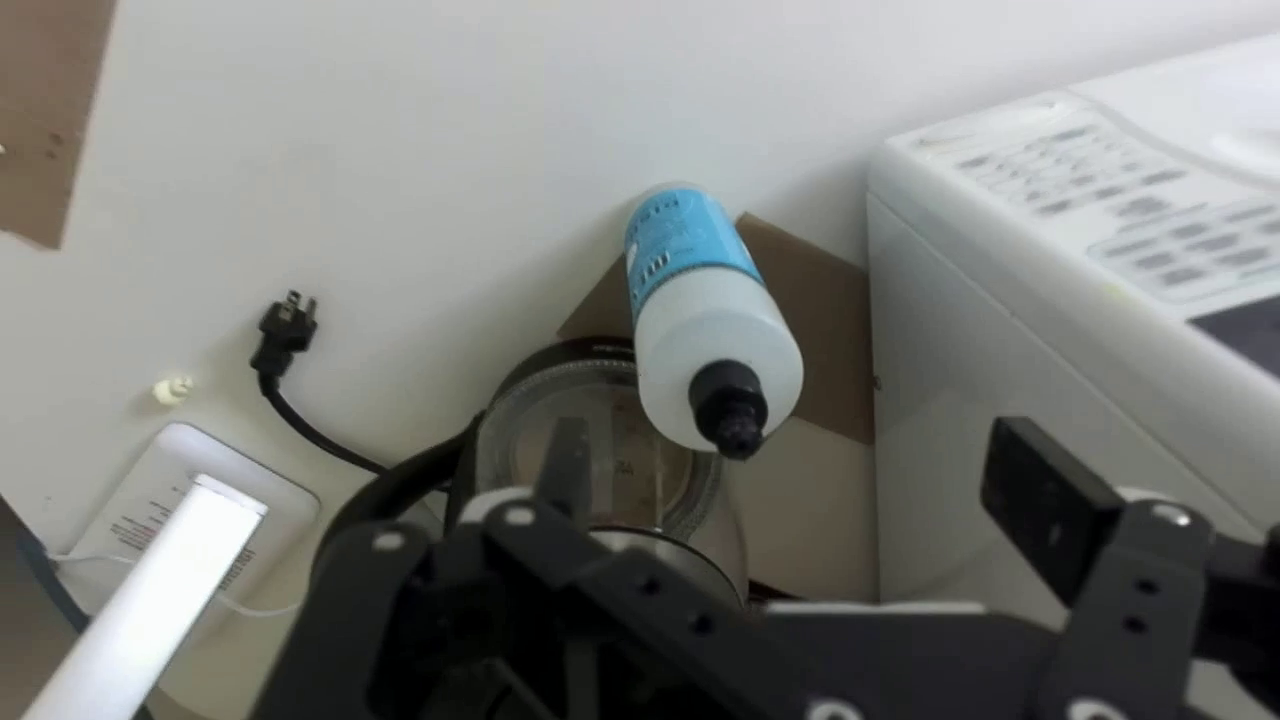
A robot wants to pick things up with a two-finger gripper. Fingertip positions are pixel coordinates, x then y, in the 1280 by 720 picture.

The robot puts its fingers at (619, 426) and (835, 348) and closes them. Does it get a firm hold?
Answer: Yes

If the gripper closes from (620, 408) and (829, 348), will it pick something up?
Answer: Yes

